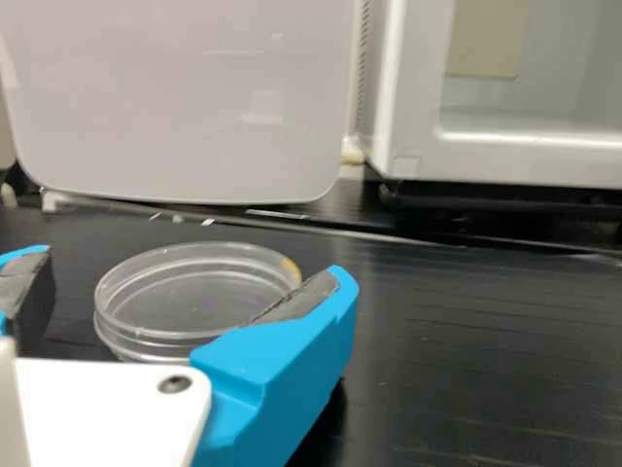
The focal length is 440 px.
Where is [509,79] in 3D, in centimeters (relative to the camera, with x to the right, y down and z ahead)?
(25.7, -19.8, 57.0)

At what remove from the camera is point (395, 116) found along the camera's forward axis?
0.324m

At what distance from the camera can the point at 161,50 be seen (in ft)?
1.077

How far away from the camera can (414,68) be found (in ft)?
1.024

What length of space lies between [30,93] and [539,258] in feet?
1.286

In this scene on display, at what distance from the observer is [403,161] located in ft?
1.092

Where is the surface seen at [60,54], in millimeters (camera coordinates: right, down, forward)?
(-186, -132, 328)

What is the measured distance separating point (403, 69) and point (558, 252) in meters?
0.170

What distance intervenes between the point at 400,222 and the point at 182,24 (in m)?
0.223

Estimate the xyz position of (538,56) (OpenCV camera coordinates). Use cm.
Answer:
(28.7, -22.1, 55.5)

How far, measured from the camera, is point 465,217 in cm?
34.0

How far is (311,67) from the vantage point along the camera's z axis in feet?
1.113

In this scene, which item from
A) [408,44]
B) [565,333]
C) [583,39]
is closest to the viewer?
[565,333]

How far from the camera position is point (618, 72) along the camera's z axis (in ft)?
1.629

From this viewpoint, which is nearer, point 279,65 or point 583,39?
point 279,65

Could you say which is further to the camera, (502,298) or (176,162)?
(176,162)

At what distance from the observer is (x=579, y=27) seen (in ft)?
1.759

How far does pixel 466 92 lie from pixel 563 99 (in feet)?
0.392

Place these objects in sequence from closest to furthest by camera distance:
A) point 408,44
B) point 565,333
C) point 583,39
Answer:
point 565,333
point 408,44
point 583,39

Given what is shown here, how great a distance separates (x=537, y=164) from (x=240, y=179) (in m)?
0.232

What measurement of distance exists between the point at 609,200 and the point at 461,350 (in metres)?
0.225

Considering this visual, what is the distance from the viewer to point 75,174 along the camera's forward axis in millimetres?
368

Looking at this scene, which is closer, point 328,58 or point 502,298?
point 502,298
